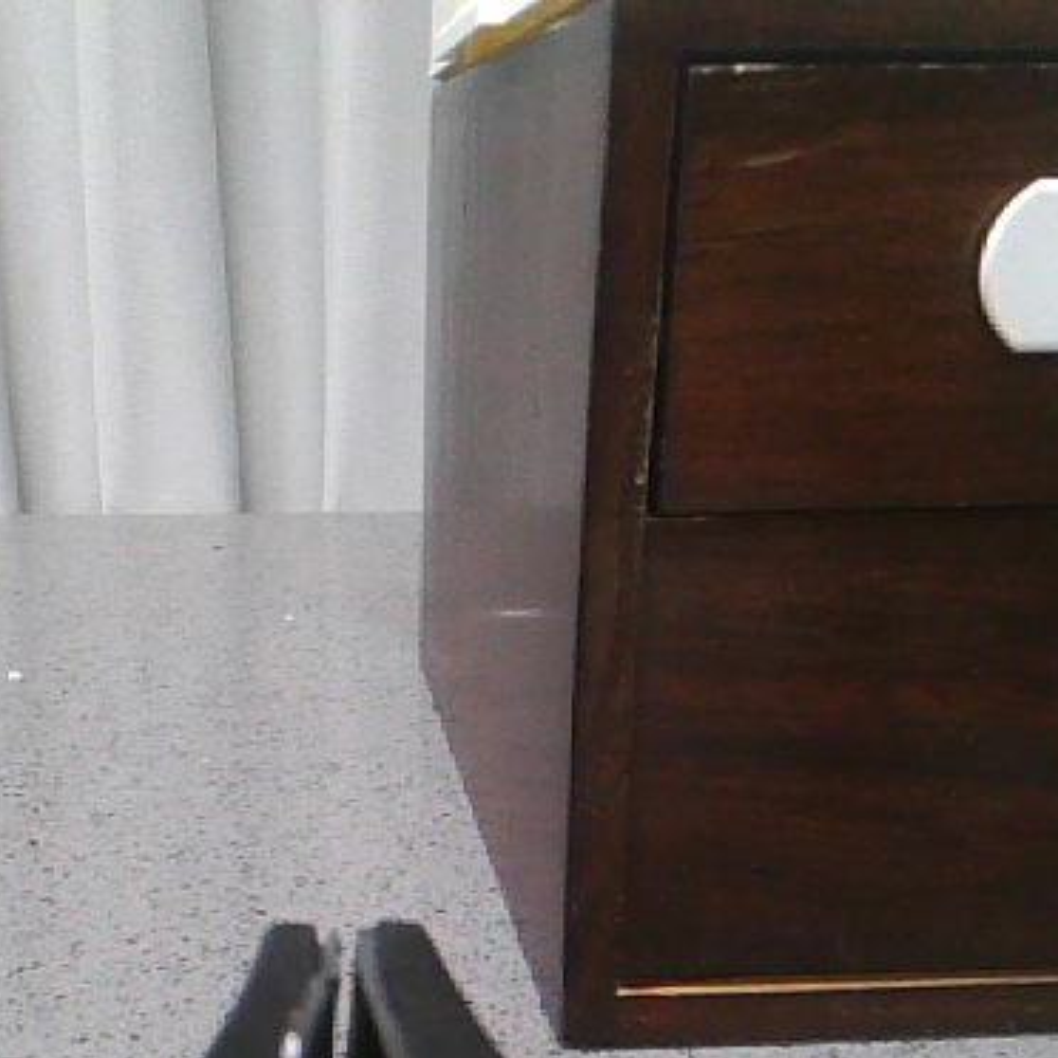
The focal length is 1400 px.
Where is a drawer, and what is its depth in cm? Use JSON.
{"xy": [837, 371], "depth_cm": 25.8}
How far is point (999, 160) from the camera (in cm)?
24.9
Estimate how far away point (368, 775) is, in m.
0.436
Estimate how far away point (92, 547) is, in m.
0.700
